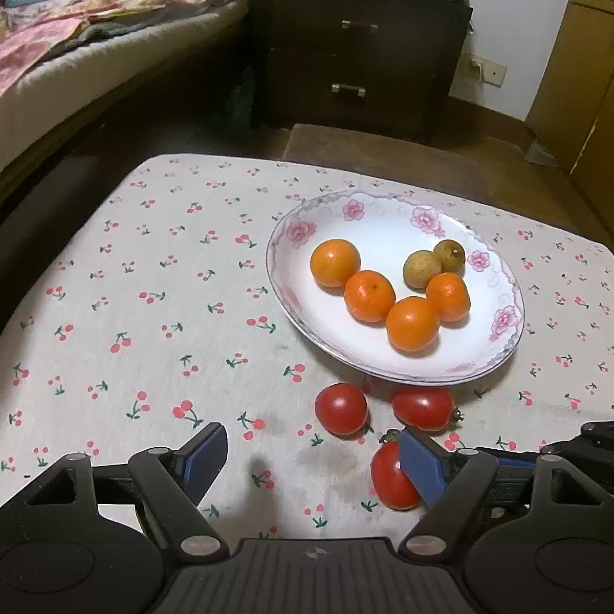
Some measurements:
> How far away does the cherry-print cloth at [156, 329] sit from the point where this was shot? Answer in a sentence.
The cherry-print cloth at [156, 329] is at a depth of 23.6 cm.
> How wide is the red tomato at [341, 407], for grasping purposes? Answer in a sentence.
A gripper closing on the red tomato at [341, 407] needs an opening of about 2.8 cm.
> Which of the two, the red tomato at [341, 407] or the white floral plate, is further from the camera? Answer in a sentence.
Of the red tomato at [341, 407] and the white floral plate, the one sitting further away is the white floral plate.
